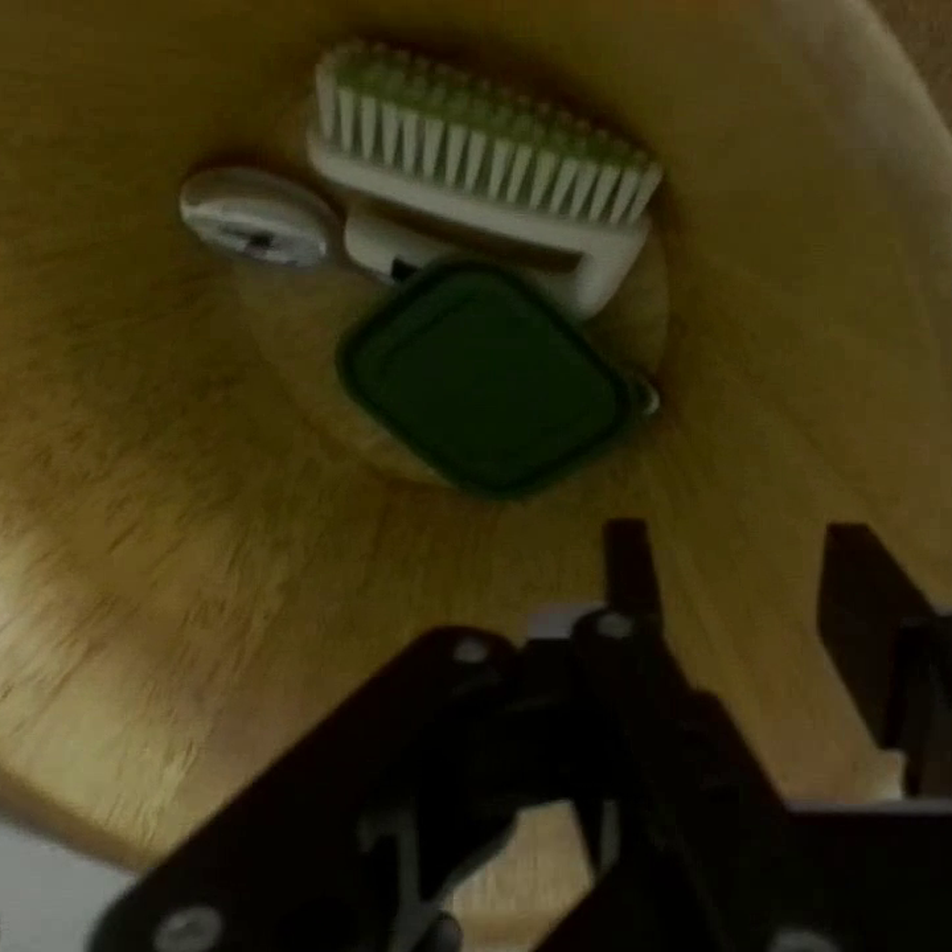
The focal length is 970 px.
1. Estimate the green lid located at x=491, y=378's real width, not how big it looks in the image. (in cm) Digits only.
8.9
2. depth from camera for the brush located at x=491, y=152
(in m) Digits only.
0.283
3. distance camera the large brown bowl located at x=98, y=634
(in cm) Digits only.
31.2
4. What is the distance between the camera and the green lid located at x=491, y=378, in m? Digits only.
0.338
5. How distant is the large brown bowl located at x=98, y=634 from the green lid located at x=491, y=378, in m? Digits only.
0.153
